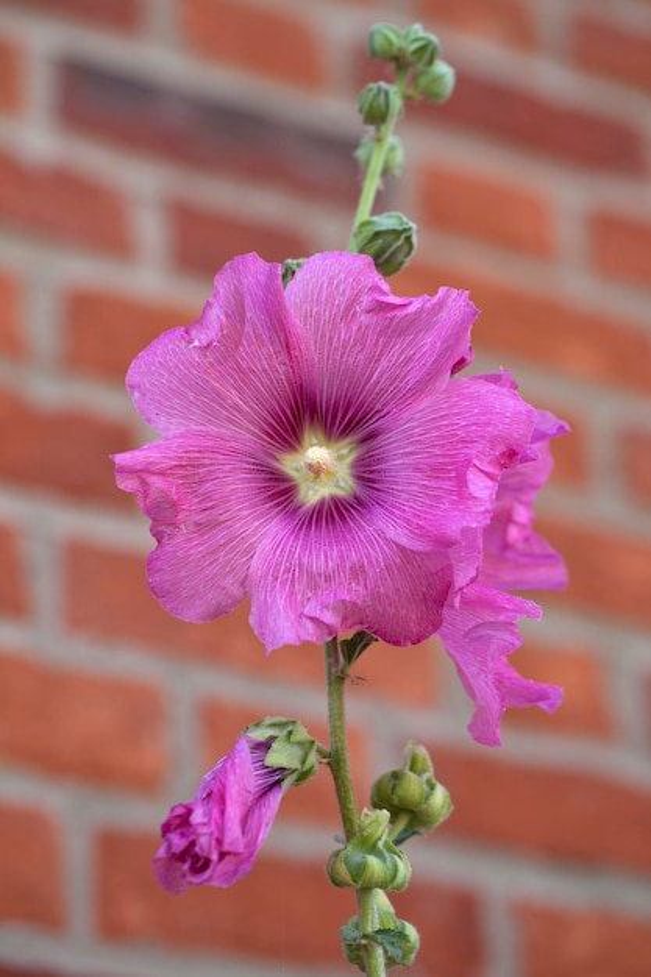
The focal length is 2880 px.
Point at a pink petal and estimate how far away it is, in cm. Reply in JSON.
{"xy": [342, 581], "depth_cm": 70.5}
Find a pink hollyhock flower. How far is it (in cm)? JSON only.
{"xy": [325, 456], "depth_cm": 76.7}
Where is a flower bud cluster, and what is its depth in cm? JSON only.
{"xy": [412, 795], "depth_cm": 74.0}
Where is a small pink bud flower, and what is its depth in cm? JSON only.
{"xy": [222, 821], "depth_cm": 68.8}
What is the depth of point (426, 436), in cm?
72.8
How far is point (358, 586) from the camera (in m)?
0.701
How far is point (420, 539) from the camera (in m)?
0.695
